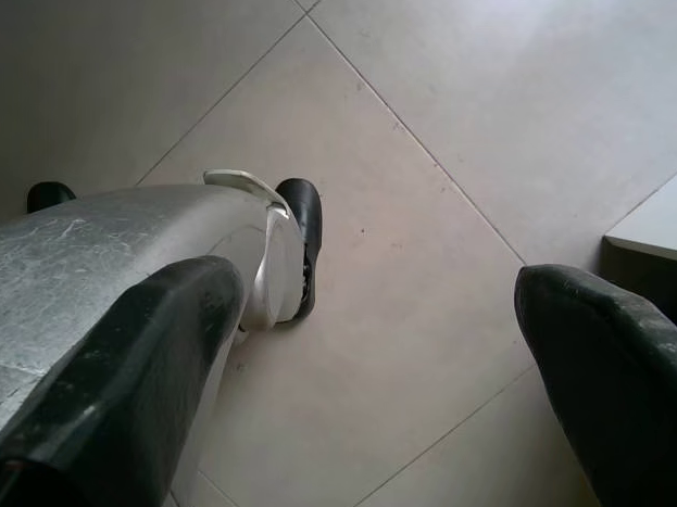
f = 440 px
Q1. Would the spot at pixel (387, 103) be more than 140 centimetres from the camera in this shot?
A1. no

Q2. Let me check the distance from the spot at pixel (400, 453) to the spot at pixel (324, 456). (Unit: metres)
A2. about 0.117 metres

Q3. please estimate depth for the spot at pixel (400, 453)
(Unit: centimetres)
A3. about 67.4 centimetres

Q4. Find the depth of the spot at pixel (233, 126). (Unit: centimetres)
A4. about 59.4 centimetres

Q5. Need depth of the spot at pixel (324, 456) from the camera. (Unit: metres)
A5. about 0.677 metres

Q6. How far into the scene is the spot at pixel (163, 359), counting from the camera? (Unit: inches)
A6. about 2.6 inches

